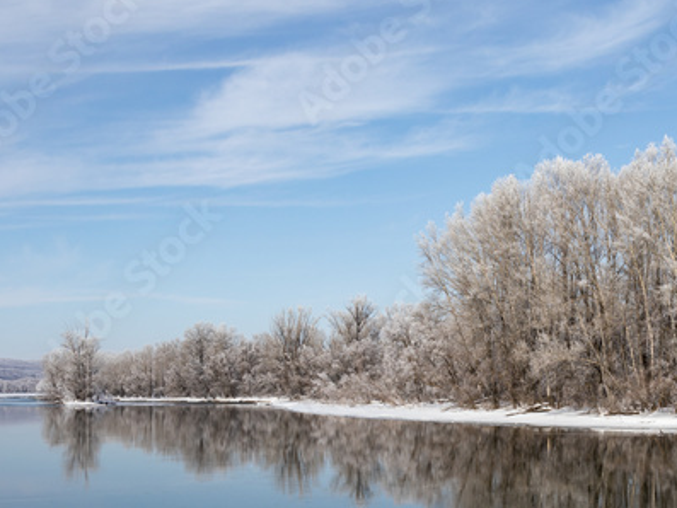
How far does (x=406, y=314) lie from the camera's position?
258 ft

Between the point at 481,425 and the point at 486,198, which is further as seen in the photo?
the point at 486,198

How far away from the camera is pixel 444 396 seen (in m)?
66.3

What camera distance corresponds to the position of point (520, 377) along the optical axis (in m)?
55.9

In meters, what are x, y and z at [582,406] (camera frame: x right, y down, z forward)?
(14.76, 9.18, 50.43)

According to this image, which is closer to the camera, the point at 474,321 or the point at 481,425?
the point at 481,425

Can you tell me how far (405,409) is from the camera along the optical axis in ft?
207

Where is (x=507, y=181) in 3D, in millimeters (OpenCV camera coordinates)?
(11056, -4651, 56296)

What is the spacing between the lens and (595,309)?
5015 cm

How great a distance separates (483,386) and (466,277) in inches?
299

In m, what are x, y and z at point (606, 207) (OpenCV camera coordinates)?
(15.98, -2.84, 50.62)

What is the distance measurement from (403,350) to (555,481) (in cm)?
4716

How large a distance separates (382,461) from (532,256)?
86.4 ft

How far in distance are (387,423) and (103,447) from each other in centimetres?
1820

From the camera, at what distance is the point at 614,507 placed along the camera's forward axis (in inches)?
742

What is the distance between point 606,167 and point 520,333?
11.5m

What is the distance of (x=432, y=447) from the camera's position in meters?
36.1

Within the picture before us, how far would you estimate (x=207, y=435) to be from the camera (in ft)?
166

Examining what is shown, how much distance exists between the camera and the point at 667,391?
150 feet

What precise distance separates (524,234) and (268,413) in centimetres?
3154
